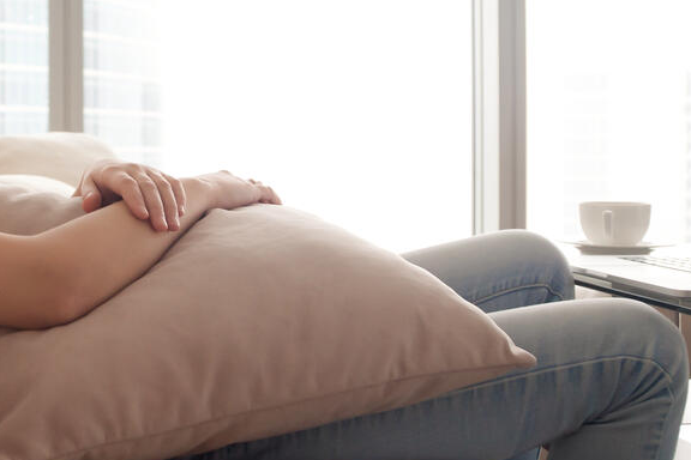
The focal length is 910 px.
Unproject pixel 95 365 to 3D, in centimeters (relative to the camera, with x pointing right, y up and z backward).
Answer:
(-20, -11, -71)

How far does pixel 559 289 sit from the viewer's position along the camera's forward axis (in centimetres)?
123

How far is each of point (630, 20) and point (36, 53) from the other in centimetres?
199

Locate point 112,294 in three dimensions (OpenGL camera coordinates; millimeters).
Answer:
(-202, -57, -778)

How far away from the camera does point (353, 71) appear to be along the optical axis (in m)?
3.03

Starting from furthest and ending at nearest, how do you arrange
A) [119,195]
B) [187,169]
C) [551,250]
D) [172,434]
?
[187,169]
[551,250]
[119,195]
[172,434]

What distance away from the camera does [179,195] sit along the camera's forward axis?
887mm

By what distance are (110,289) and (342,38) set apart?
2338 millimetres

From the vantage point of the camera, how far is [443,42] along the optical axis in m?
3.12

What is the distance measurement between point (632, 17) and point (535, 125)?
0.52 metres

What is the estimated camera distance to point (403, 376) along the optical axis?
0.78 metres

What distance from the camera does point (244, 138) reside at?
294cm

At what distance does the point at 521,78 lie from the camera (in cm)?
302

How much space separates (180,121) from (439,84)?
890 mm

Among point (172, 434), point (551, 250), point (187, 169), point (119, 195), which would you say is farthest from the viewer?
point (187, 169)

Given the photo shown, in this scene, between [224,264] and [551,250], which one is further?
[551,250]

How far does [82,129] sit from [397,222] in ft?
3.61

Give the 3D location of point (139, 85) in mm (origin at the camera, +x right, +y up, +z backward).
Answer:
(-645, 453, -2784)

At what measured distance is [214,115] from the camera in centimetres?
290

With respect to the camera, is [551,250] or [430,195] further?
[430,195]

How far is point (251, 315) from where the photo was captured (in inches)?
29.5

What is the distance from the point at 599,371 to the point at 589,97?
93.9 inches

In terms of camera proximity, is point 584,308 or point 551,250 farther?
point 551,250
